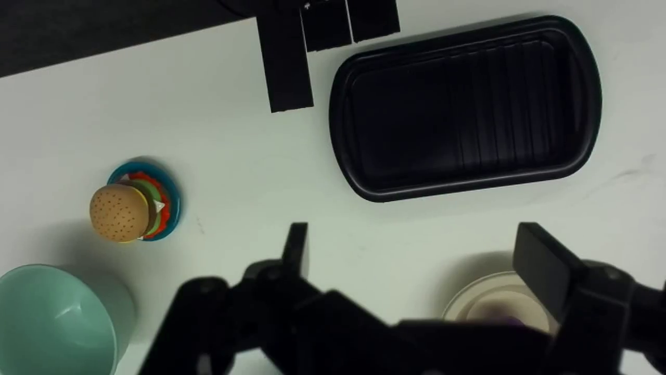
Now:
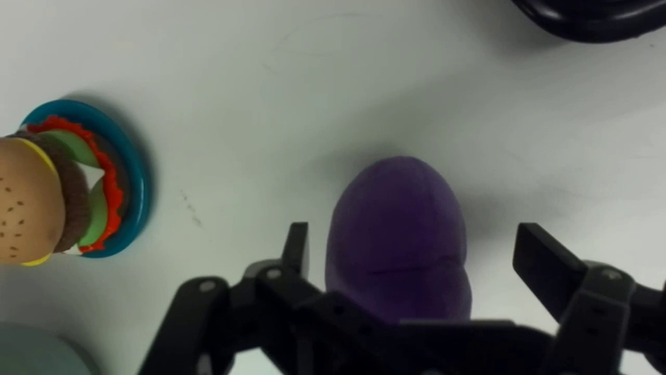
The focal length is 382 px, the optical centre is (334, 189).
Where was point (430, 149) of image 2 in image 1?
[314, 219]
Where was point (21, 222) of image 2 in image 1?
[131, 226]
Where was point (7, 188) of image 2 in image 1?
[129, 211]
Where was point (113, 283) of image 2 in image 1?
[149, 254]
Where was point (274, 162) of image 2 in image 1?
[245, 211]
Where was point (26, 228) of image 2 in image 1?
[132, 229]
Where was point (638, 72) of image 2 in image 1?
[393, 207]
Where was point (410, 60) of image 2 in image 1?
[311, 182]
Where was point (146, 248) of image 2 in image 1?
[172, 240]
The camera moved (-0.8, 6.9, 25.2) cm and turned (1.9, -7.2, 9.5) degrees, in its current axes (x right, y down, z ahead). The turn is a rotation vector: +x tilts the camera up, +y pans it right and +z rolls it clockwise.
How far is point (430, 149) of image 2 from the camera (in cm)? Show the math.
Same point in image 1: (314, 219)
Lens distortion: small
Corrected for the turn = (314, 219) rotated by (-1.9, 7.2, -9.5) degrees = (368, 231)
Parallax in y = 231 - 149 = 82 px
Pixels from centre = 231 - 189 = 42 px
Depth = (focal length · move down - pixels from centre · move ahead) / parallax = (382 · 6.9 - 42 · 25.2) / 82 = (2635.8 - 1058.4) / 82 = 1577.4 / 82 = 19.2 cm
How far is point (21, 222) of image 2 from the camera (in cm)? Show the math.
Same point in image 1: (131, 226)
Lens distortion: small
Corrected for the turn = (131, 226) rotated by (-1.9, 7.2, -9.5) degrees = (197, 264)
Parallax in x = 197 - 21 = 176 px
Pixels from centre = 197 - 334 = -137 px
Depth = (focal length · move right - pixels from centre · move ahead) / parallax = (382 · (-0.8) - (-137) · 25.2) / 176 = (-305.6 - (-3452.4)) / 176 = 3146.8 / 176 = 17.9 cm
